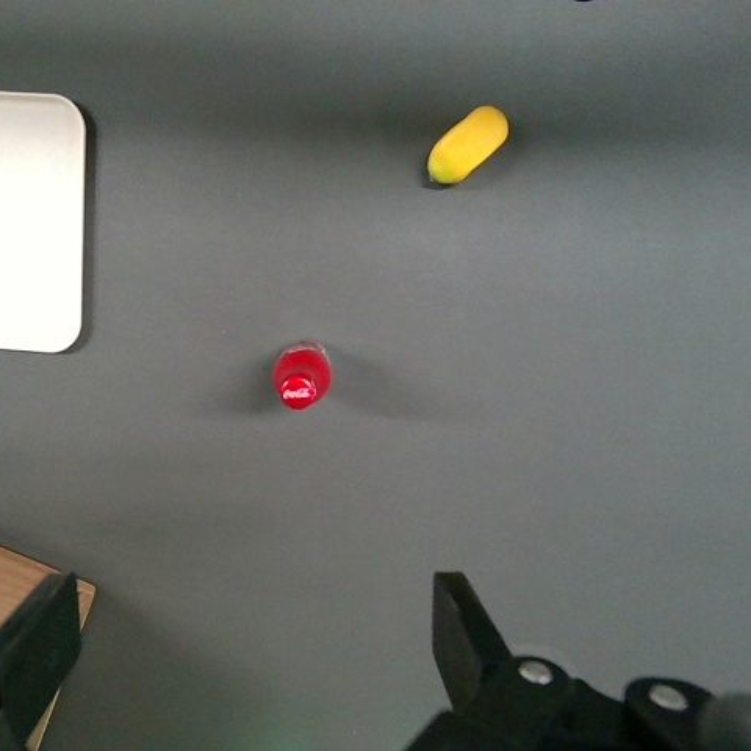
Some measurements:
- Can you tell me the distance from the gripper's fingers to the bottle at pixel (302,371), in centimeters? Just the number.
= 32.6
